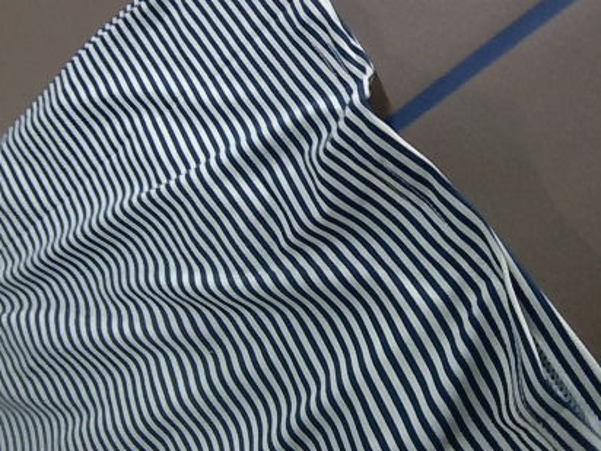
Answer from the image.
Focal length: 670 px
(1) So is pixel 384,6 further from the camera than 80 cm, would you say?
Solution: Nope.
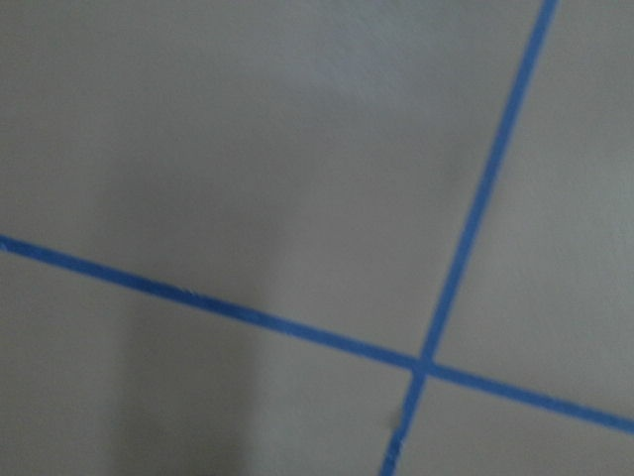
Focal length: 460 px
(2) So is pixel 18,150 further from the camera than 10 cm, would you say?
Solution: Yep.
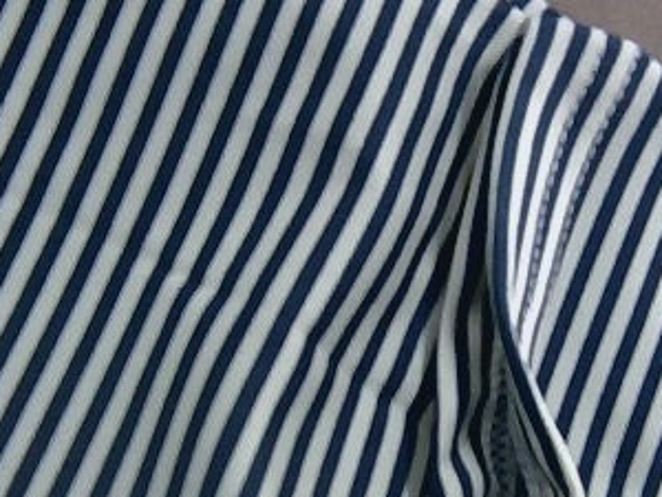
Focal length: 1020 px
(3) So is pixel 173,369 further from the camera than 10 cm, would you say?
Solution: Yep.
